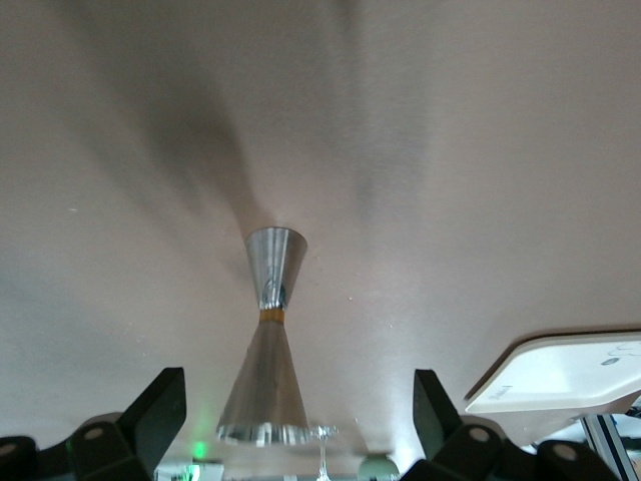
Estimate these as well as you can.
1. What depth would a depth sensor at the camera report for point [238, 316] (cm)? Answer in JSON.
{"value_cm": 34.0}
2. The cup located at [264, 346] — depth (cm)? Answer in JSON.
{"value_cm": 20.1}
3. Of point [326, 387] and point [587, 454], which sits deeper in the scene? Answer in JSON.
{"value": "point [326, 387]"}
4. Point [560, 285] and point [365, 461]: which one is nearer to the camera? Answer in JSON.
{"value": "point [560, 285]"}
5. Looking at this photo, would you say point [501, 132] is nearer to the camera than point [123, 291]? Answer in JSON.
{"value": true}
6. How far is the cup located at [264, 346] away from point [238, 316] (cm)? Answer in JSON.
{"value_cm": 14.6}
